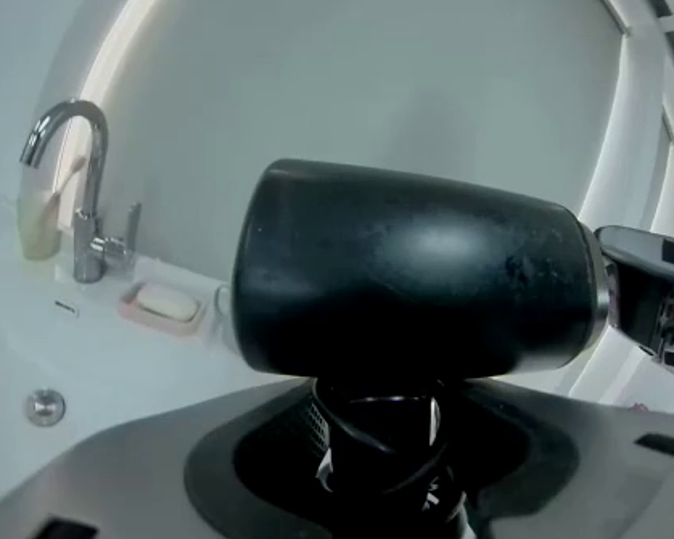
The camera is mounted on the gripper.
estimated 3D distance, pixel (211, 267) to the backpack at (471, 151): not visible
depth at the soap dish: 38.8 cm
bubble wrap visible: N
